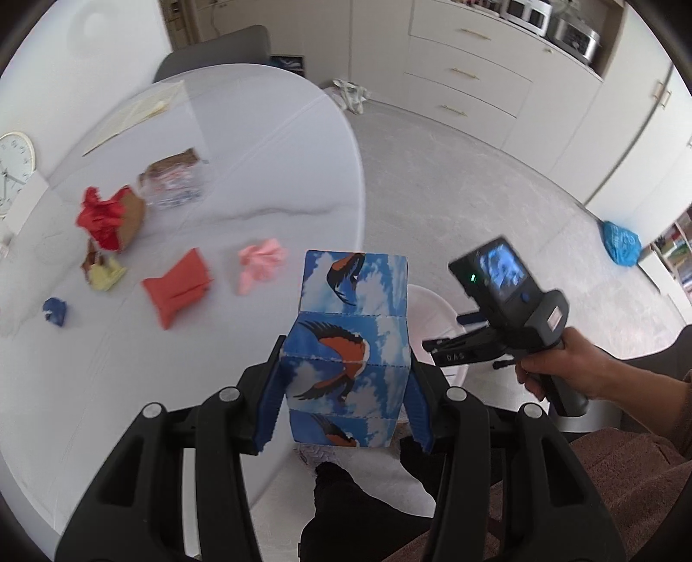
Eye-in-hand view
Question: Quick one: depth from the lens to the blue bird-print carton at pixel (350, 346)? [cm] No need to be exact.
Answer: around 10 centimetres

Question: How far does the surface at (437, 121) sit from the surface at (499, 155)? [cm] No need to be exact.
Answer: around 50 centimetres

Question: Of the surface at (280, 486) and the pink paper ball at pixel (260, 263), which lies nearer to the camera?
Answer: the pink paper ball at pixel (260, 263)

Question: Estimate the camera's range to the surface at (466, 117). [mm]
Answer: around 1394 millimetres

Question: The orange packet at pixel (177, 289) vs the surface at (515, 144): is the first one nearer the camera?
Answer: yep

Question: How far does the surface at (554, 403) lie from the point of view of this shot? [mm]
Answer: around 177 millimetres

